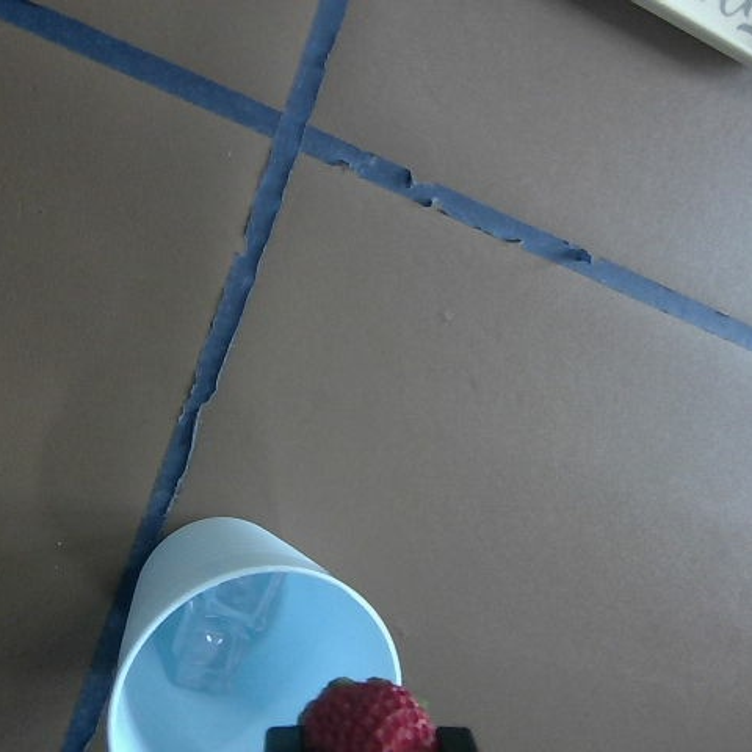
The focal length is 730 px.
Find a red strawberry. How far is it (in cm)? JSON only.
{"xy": [368, 716], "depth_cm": 13.3}
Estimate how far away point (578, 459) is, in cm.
30.3
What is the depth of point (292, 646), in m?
0.257
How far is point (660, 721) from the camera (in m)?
0.330
